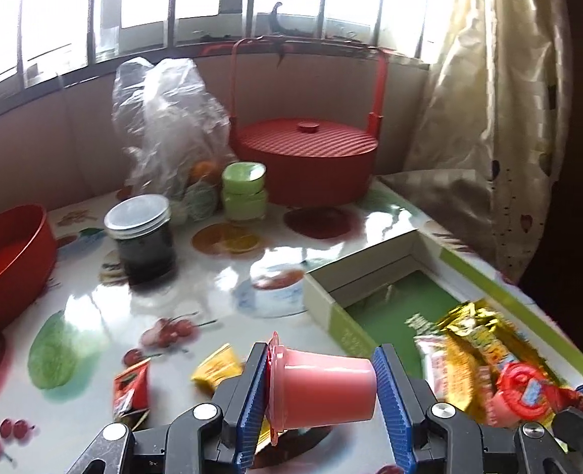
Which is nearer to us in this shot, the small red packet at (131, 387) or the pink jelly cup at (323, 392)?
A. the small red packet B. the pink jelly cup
B. the pink jelly cup
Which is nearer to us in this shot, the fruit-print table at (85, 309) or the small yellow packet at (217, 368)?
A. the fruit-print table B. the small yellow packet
B. the small yellow packet
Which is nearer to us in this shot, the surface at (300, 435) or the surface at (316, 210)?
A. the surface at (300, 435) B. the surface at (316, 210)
A. the surface at (300, 435)
